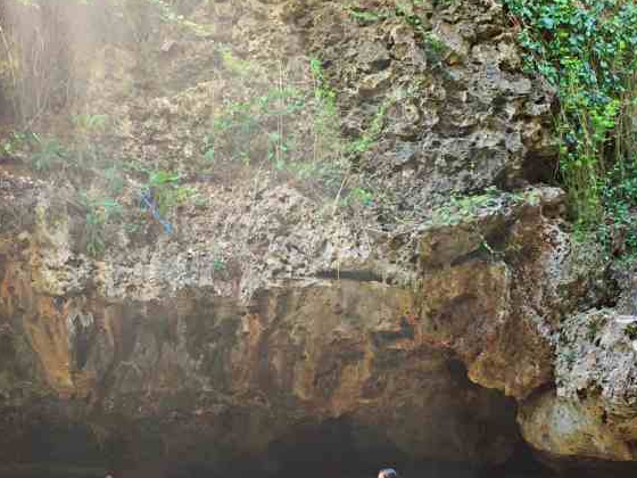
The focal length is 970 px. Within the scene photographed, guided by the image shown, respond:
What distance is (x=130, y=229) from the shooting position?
10932mm

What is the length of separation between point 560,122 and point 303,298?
3.58m

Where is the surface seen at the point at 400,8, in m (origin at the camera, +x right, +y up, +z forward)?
(0.94, 2.67, 11.53)

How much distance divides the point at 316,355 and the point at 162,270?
216 centimetres

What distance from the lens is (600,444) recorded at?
1078 cm

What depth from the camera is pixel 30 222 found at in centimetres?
1035

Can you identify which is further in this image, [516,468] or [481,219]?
[516,468]

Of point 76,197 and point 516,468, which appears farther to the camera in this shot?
point 516,468

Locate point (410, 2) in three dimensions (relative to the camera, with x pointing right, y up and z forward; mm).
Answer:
(1049, 2735, 11549)

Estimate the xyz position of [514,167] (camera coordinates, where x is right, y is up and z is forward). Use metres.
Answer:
(2.18, 0.78, 11.06)

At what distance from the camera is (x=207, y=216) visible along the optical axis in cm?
1117

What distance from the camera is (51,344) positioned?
10.9m

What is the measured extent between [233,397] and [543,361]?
386 cm

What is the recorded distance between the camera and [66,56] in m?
11.2

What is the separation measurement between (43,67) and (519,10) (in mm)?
5567

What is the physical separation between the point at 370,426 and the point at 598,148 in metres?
4.73

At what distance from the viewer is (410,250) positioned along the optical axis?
35.3ft

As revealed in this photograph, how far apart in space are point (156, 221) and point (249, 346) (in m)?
1.85

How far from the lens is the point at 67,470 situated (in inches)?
517

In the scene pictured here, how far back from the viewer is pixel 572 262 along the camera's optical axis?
11086mm
